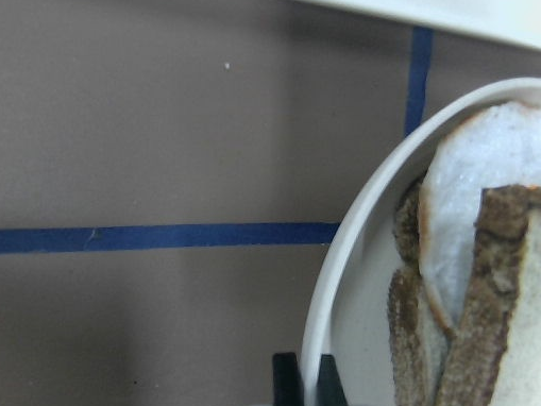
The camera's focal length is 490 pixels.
(1) Camera distance of the surface at (300, 28) (m)?
Solution: 0.206
(2) Camera distance of the surface at (57, 169) (m)?
Solution: 0.192
(3) Camera distance of the surface at (85, 212) (m)?
Solution: 0.198
(4) Camera distance of the surface at (411, 270) (m)?
Solution: 0.191
(5) Camera distance of the surface at (383, 306) (m)?
Solution: 0.197
(6) Camera distance of the surface at (539, 212) (m)?
Solution: 0.155
(7) Tell me how far it is between the surface at (57, 169) and the surface at (300, 28). Report lengths in m.
Solution: 0.114
